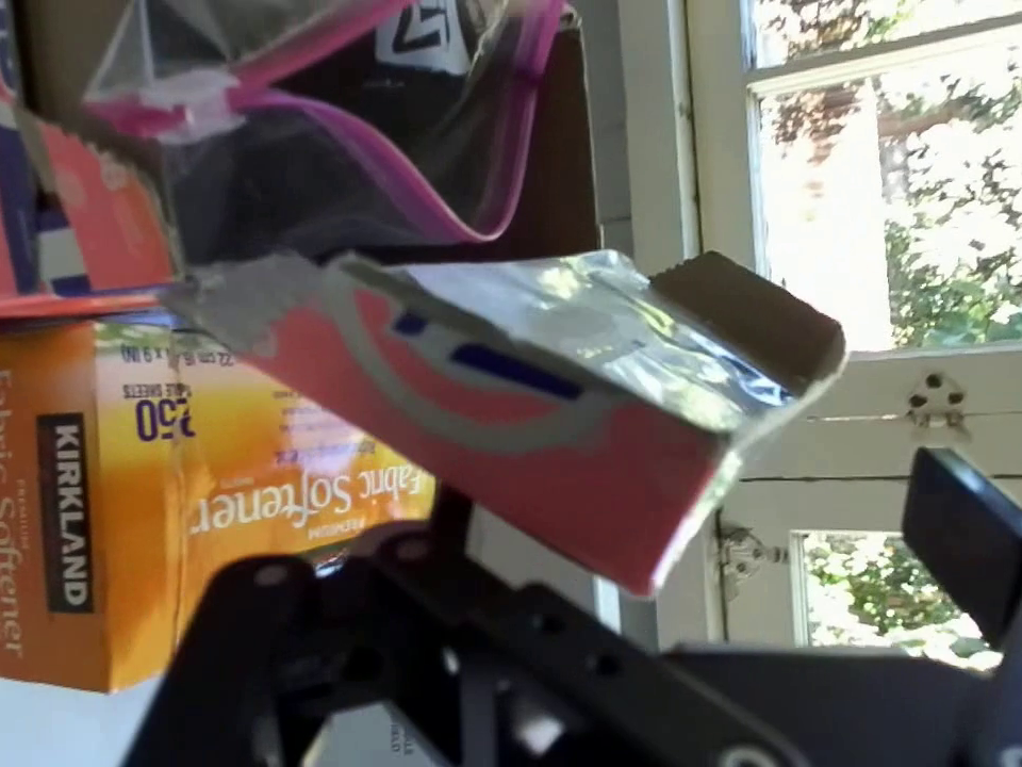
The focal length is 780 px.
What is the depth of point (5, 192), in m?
0.163
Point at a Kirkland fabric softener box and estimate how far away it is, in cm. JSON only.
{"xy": [91, 459], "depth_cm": 22.3}
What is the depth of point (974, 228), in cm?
66.4
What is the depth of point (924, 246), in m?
0.677
